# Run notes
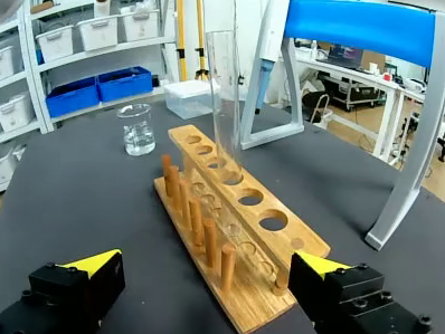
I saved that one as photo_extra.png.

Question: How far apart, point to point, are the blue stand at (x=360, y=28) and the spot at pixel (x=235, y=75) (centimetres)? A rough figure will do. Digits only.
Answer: 20

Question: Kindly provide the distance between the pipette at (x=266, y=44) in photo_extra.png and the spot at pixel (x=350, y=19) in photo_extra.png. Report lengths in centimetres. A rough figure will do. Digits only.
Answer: 13

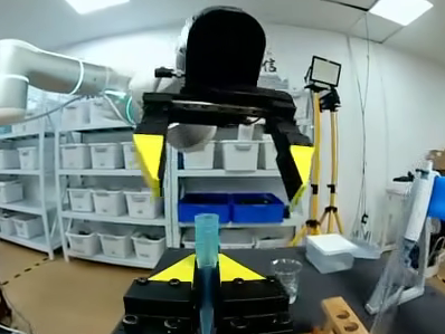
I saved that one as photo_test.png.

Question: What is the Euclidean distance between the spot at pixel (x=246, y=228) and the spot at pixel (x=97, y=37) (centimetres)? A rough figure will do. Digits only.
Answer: 286

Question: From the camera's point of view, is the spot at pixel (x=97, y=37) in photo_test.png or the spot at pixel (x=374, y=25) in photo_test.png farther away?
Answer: spot at pixel (x=97, y=37) in photo_test.png

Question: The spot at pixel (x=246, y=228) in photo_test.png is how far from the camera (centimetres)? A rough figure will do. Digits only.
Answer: 215

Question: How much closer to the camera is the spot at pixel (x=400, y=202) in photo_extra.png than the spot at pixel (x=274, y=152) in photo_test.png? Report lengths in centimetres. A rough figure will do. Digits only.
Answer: 165

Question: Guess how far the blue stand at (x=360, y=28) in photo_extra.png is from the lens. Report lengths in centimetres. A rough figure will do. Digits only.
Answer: 21

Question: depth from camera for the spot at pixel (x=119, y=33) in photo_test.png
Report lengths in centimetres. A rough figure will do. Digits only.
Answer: 236

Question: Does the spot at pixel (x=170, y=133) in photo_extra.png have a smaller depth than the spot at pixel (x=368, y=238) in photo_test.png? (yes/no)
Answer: yes

